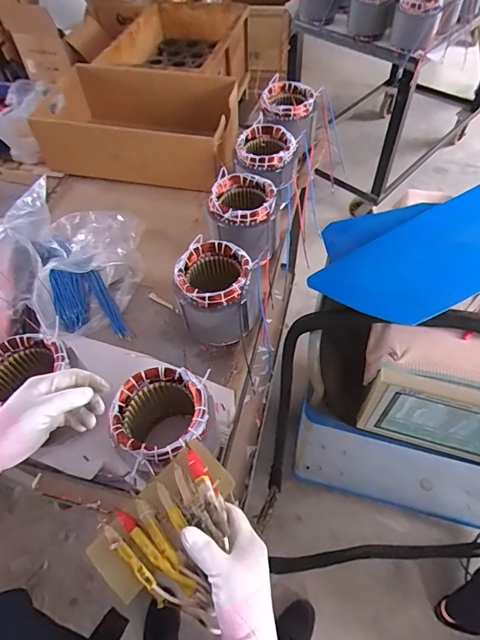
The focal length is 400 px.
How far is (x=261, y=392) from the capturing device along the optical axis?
1.457 m

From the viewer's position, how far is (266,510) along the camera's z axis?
72.9 centimetres

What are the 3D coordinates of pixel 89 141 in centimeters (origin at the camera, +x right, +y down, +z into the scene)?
(-42.3, -50.2, 111.9)

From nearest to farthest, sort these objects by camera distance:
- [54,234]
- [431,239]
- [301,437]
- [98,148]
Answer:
[431,239] < [54,234] < [98,148] < [301,437]

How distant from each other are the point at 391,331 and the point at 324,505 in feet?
3.049

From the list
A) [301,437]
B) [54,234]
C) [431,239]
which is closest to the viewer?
[431,239]

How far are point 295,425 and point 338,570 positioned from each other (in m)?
0.472

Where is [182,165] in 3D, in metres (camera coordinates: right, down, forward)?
(-0.170, -0.456, 1.182)

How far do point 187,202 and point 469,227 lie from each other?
709 mm

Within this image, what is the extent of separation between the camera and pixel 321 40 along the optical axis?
189.0 centimetres

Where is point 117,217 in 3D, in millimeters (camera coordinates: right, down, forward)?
(-298, -250, 973)

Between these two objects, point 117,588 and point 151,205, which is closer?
point 117,588

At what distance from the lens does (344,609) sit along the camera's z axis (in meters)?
1.237

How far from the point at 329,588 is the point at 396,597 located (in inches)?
7.98

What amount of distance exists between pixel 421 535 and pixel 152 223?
1.324 meters

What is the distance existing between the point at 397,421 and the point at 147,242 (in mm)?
730

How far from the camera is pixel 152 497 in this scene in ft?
1.538

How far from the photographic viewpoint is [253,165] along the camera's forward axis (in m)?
0.969

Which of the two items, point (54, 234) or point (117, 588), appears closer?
point (117, 588)

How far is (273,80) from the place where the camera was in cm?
114.7

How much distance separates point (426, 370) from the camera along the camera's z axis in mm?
674

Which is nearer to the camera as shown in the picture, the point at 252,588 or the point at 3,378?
the point at 252,588

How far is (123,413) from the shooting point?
599 millimetres
